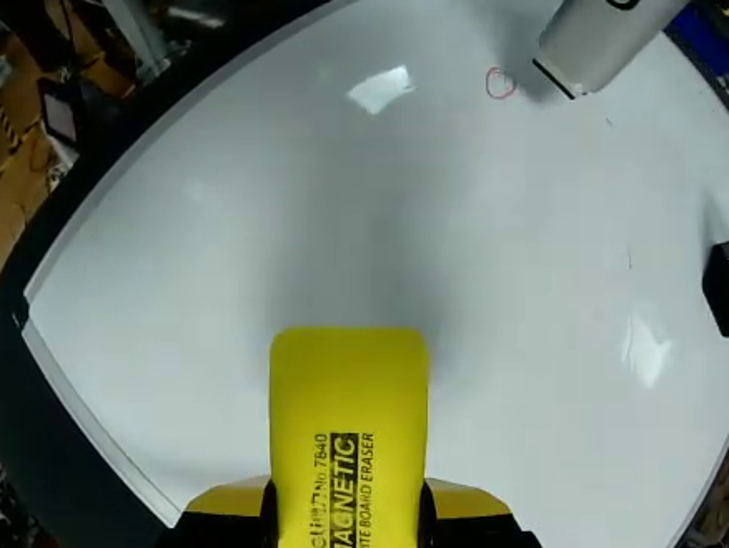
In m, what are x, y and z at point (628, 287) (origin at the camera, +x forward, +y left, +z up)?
(0.204, -0.193, -0.001)

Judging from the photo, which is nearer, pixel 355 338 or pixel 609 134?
pixel 355 338

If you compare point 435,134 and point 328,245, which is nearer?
point 328,245

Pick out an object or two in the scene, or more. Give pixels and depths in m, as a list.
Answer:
- eraser [348, 407]: 0.093 m

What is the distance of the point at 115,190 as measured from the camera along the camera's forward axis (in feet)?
0.63

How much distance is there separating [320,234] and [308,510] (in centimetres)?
14.2

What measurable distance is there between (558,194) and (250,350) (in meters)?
0.22

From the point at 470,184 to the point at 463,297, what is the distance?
0.07 m

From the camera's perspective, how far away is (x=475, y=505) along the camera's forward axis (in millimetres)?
76

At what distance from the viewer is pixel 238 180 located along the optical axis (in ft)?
0.65

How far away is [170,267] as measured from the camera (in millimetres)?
185

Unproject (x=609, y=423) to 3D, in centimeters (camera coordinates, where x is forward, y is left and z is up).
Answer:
(18.3, -17.3, -9.4)

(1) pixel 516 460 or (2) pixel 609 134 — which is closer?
(1) pixel 516 460

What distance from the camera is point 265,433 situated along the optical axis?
0.17 meters

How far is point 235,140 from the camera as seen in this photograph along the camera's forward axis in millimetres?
204

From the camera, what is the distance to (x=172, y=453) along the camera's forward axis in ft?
0.53

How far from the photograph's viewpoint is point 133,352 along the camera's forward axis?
0.565 ft

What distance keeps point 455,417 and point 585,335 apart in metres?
0.10
